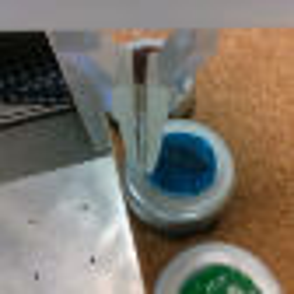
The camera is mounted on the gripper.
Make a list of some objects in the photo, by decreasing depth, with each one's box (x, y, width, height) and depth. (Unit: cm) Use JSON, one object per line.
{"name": "black keyboard", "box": [0, 32, 74, 73], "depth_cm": 172.3}
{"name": "metal plate", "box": [0, 158, 144, 136], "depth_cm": 68.1}
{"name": "metal cup with blue contents", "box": [122, 119, 112, 119], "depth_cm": 20.6}
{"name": "metal cup with green contents", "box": [154, 242, 130, 52], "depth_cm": 18.7}

